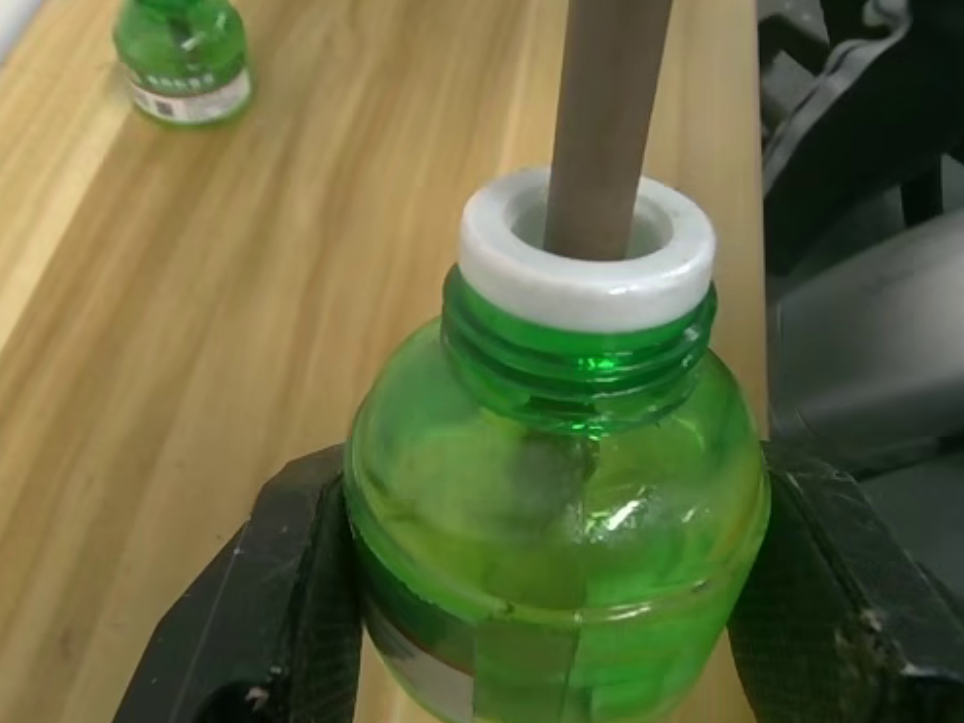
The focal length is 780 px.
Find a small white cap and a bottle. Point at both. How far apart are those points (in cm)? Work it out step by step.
Small white cap: at (647, 289), depth ~ 6.1 cm
Bottle: at (557, 474), depth ~ 6.7 cm
Difference across the image ~ 1.6 cm
Depth difference = 6.7 - 6.1 = 0.6 cm
Total distance = sqrt(difference across the image**2 + depth difference**2) = sqrt(1.6**2 + 0.6**2) = 1.7 cm
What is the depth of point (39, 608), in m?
0.194
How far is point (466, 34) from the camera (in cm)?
32.1
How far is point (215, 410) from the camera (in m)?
0.226
